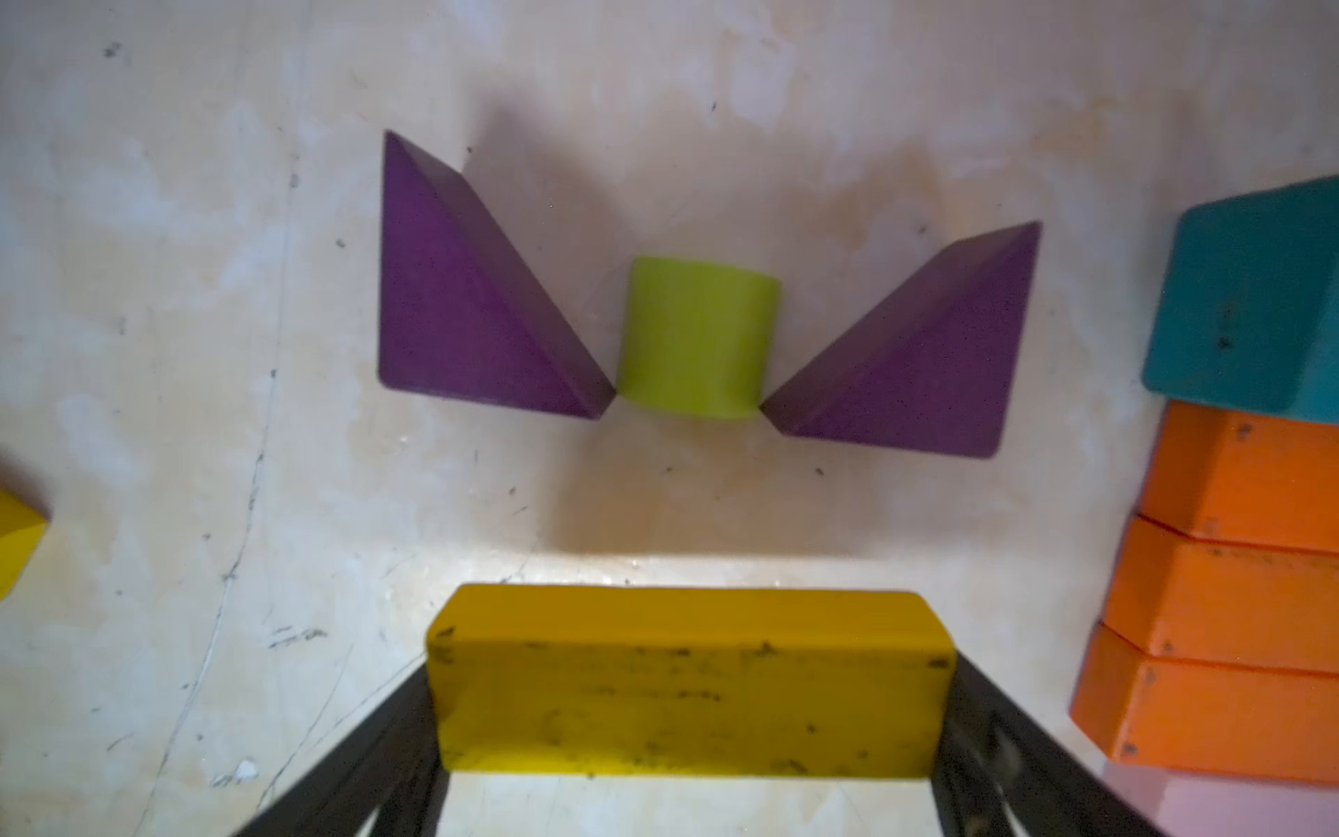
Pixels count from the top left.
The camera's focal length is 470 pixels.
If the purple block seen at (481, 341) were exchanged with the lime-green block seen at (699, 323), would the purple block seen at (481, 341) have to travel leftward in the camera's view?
No.
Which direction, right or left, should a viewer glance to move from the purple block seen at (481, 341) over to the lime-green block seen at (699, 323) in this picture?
Right.
